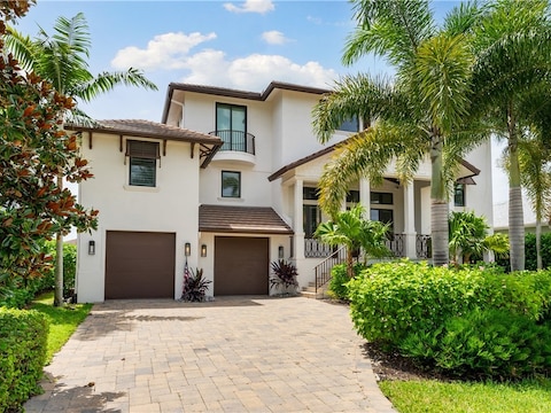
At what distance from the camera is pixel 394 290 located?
21.0ft

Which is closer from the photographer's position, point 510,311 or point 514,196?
point 510,311

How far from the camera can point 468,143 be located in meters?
12.5

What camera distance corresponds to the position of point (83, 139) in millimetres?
14700

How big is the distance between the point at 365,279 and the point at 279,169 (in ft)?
38.6

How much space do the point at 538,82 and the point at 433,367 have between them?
6583 mm

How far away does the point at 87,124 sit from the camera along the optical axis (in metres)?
13.6

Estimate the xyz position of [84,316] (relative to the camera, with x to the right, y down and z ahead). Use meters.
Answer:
(-5.14, 2.95, 11.08)

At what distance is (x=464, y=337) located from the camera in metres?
5.64

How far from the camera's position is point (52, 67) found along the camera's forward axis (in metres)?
12.0

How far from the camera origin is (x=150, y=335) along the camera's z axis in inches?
341

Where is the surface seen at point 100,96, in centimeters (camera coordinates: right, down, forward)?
(-559, -350, 1317)

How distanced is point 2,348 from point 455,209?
1997 cm

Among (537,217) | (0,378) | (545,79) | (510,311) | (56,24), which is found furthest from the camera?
(537,217)

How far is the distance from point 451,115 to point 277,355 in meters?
5.30

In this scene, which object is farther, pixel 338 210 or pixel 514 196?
pixel 338 210

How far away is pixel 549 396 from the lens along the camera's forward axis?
198 inches

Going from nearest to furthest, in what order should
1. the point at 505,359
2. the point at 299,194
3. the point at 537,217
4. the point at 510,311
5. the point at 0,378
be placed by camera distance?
1. the point at 0,378
2. the point at 505,359
3. the point at 510,311
4. the point at 537,217
5. the point at 299,194

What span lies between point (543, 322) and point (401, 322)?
8.73ft

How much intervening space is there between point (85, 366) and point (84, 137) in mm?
10417

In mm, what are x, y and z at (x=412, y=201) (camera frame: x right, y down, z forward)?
(6048, -228, 18042)

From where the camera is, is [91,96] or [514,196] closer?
[514,196]

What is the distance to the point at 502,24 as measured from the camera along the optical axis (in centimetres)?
836
